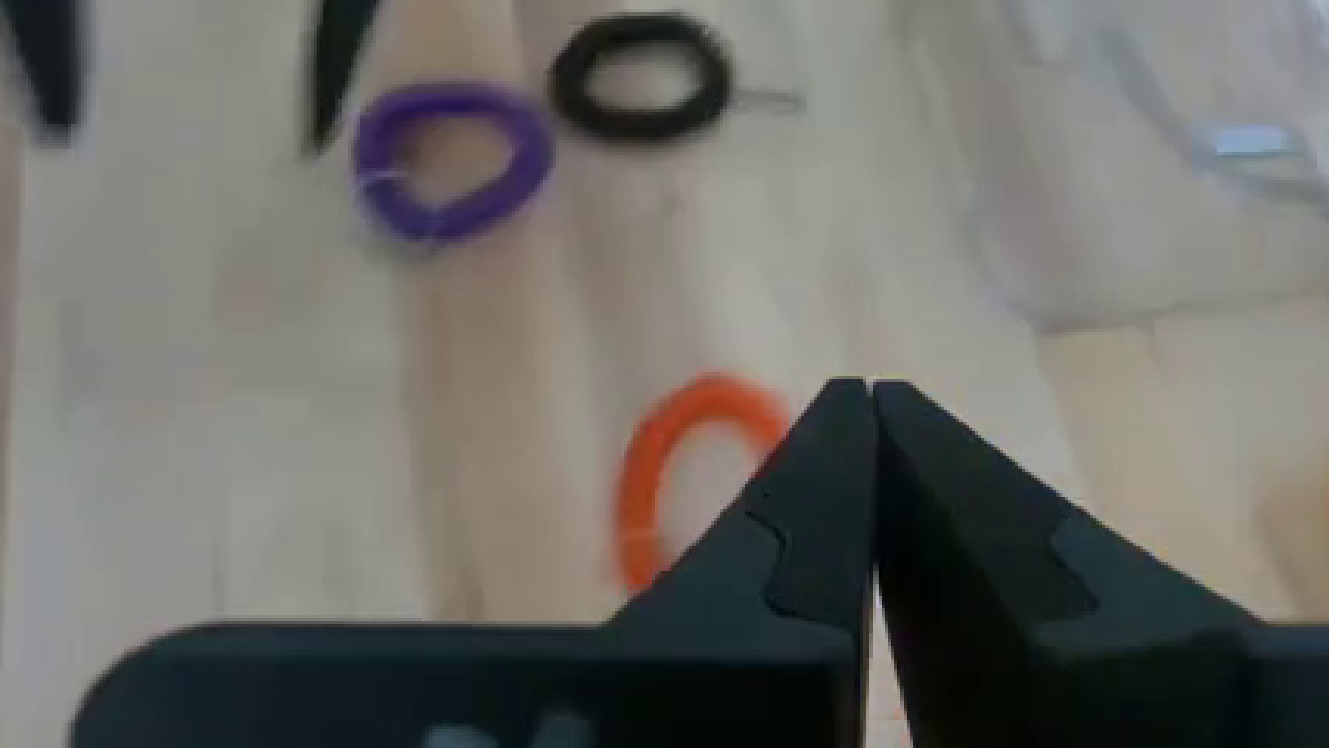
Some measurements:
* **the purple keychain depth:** 26.8 centimeters
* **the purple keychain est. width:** 5.2 centimeters
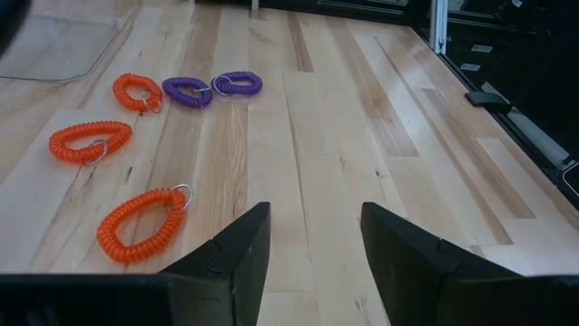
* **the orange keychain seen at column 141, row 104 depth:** 29.2 centimeters
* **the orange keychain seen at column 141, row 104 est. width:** 5.2 centimeters
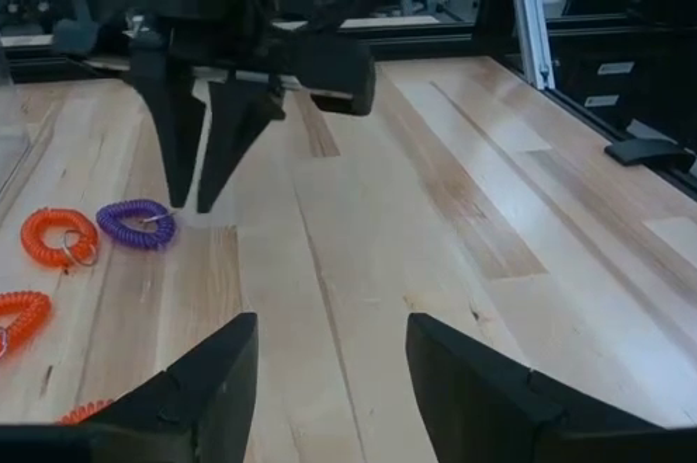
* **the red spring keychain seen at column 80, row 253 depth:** 27.4 centimeters
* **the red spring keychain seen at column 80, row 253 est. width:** 4.8 centimeters
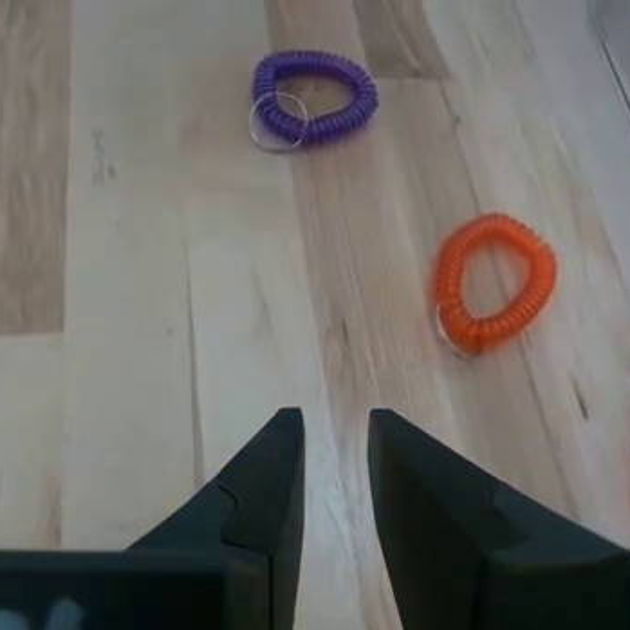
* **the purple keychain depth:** 24.0 centimeters
